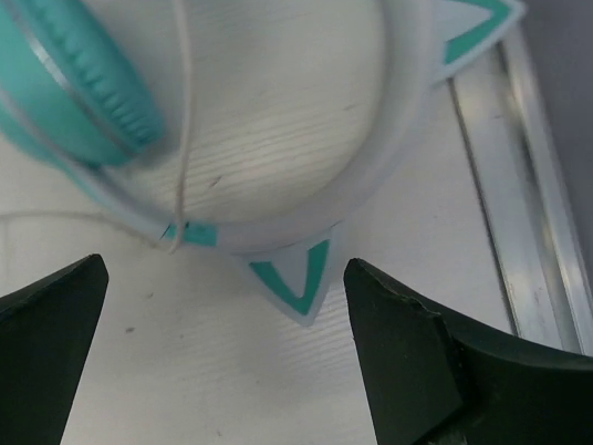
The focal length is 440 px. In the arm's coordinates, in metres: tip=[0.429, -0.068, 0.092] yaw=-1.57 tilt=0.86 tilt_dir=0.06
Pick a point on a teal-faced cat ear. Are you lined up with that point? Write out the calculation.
Teal-faced cat ear: at (477, 10)
Spot straight below the gripper: (235, 256)
Offset right in the image: about 0.103 m
Offset up in the image: about 0.106 m
Image right, in the arm's axes = (cos(yaw), sin(yaw)) = (cos(-1.57), sin(-1.57)) = (0.001, -1.000)
Image up, in the arm's axes = (-sin(yaw), cos(yaw)) = (1.000, 0.001)
Move = offset right * image right + offset up * image up = 0.103 * (0.001, -1.000) + 0.106 * (1.000, 0.001) = (0.106, -0.103) m
Goal = tip + move = (0.429, -0.068) + (0.106, -0.103) = (0.535, -0.171) m
Distance to move = sqrt(0.106^2 + (-0.103)^2) = 0.148 m
Lined up (within 0.02 m)? 0.148 >= 0.02, so no
